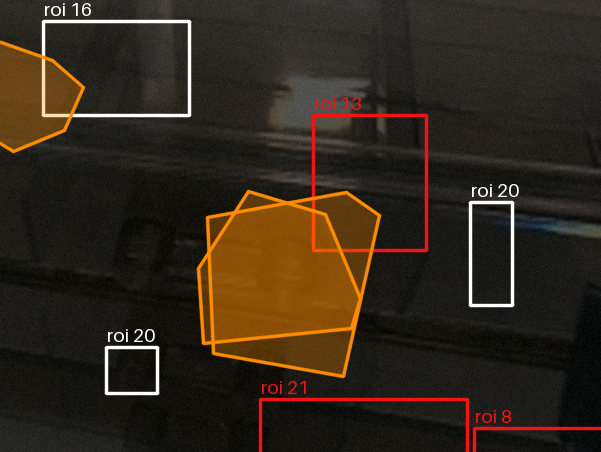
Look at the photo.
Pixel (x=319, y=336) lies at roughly 0.147 m from the camera.
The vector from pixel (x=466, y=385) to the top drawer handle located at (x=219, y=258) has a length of 0.063 m.
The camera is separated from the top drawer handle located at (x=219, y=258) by 0.128 m.
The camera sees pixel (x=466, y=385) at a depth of 0.157 m.
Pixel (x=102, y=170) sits 0.117 m from the camera.
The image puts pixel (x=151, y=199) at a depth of 0.123 m.
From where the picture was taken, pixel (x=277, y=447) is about 0.182 m away.
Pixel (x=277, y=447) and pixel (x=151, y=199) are 0.088 m apart.
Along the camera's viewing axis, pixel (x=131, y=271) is 0.122 m out.
